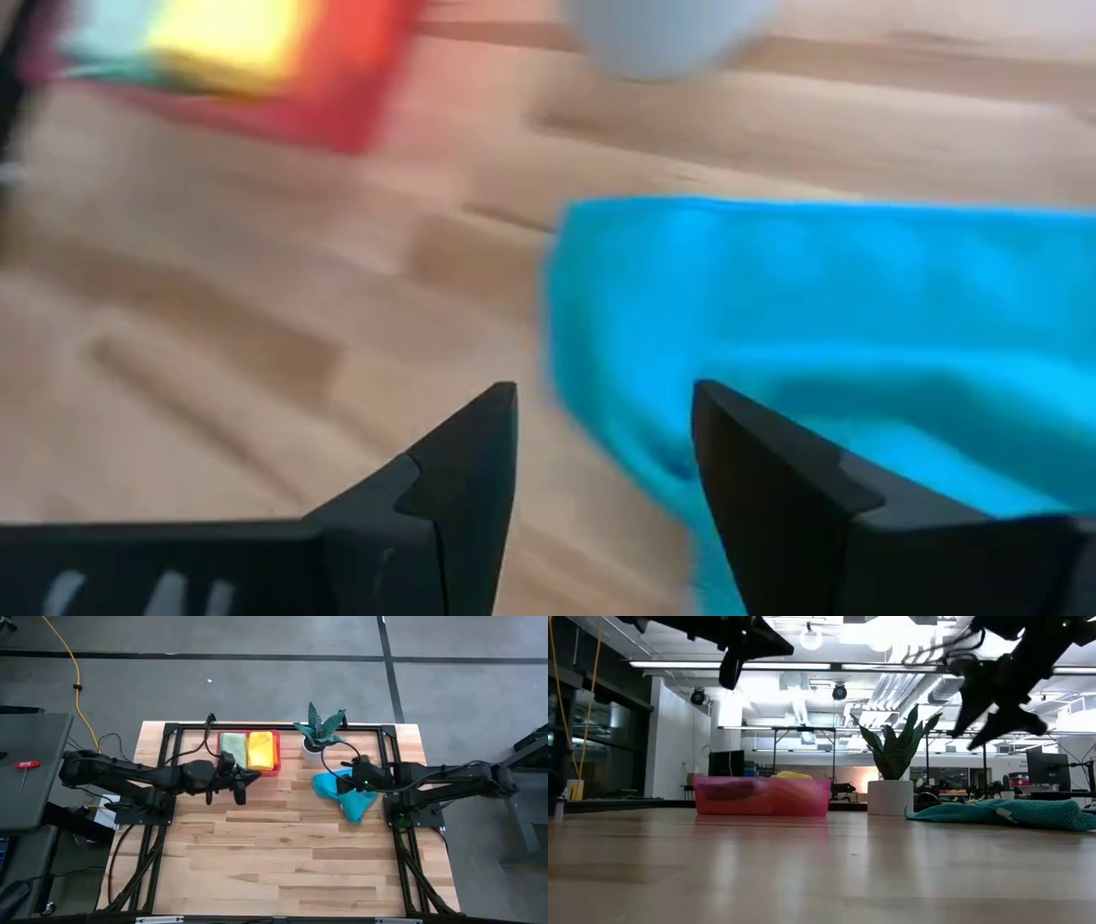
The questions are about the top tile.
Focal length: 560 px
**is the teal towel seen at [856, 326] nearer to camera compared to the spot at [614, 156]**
yes

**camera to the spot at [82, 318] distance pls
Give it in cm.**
40.7 cm

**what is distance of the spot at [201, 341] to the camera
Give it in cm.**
34.8 cm

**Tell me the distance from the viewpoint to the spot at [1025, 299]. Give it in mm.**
182 mm

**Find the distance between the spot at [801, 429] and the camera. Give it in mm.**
81 mm

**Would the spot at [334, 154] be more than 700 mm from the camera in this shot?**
no

